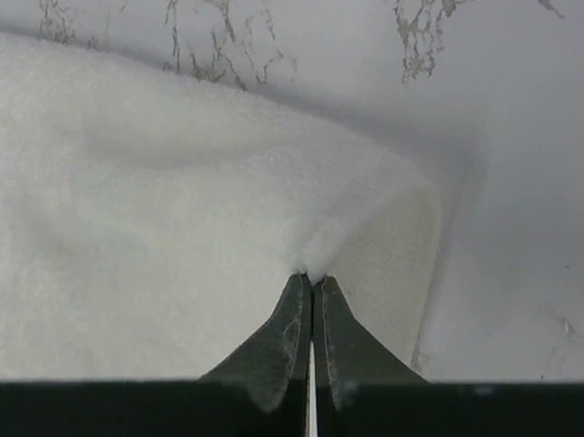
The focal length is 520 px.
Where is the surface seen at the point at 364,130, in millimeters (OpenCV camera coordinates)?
(28, -34, 199)

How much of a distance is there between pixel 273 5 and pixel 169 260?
116mm

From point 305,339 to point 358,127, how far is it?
11.8 cm

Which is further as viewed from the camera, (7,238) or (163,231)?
(7,238)

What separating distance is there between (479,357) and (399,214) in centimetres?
6.1

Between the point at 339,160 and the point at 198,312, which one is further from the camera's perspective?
the point at 198,312

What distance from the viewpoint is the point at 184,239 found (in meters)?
0.22

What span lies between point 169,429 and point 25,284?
0.27 metres

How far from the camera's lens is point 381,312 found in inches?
7.51

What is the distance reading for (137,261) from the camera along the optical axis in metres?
0.23

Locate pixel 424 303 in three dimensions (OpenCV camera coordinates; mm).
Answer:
(51, 33, 193)

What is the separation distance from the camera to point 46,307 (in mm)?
262

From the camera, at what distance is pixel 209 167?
0.703 ft

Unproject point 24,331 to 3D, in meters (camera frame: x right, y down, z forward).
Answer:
(-0.137, 0.058, 0.269)

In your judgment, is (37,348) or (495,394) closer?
(495,394)

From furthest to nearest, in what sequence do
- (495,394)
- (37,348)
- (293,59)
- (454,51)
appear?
1. (37,348)
2. (293,59)
3. (454,51)
4. (495,394)

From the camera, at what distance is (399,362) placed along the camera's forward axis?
86mm

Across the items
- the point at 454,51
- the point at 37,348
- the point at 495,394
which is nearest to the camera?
the point at 495,394

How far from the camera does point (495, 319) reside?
0.18 m

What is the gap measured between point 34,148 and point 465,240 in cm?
20.8

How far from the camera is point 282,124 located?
20.3 centimetres

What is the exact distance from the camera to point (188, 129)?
221mm

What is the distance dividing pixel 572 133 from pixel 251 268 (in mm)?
124
